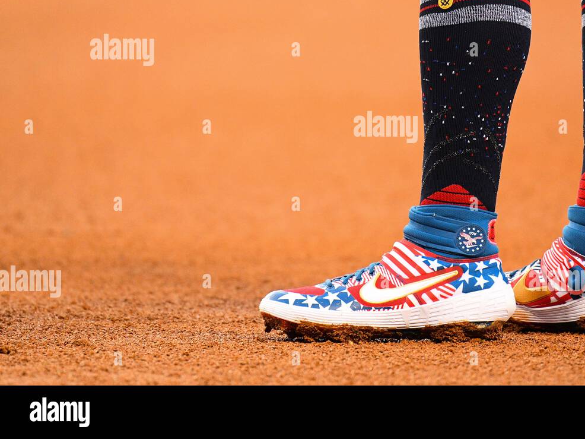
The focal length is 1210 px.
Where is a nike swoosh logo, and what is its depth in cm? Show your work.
Pixel: (404, 289)
Endpoints: (359, 297), (460, 274)
Span in pixels = sqrt((460 - 359)**2 + (297 - 274)**2) = 104 px
Real span ~ 12.2 cm
Distance = focal length * real span / span in pixels = 1210 * 12.2 / 104 = 141.9 cm
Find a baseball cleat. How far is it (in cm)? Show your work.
Pixel: (408, 287)
Endpoints: (267, 327), (498, 262)
Span in pixels = sqrt((498 - 267)**2 + (327 - 262)**2) = 240 px
Real span ~ 28.6 cm
Distance = focal length * real span / span in pixels = 1210 * 28.6 / 240 = 144.2 cm
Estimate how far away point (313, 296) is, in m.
1.463
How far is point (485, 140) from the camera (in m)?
1.428
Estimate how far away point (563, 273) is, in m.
1.546
